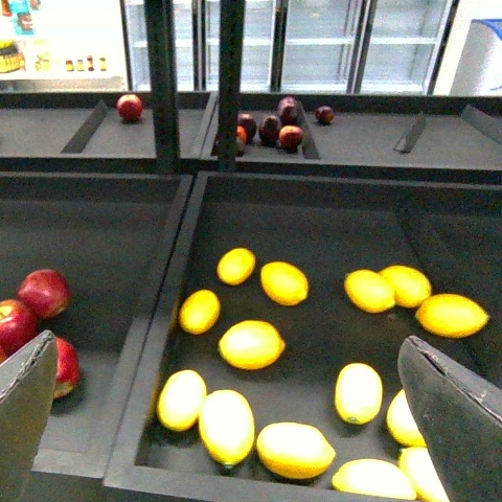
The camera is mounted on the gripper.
Looking at this photo, what's the depth of the longer yellow mango?
A) 17.6 inches
B) 2.6 inches
C) 9.3 inches
D) 4.9 inches
Answer:
A)
Align with the longer yellow mango: left or right?
A) right
B) left
Answer:
A)
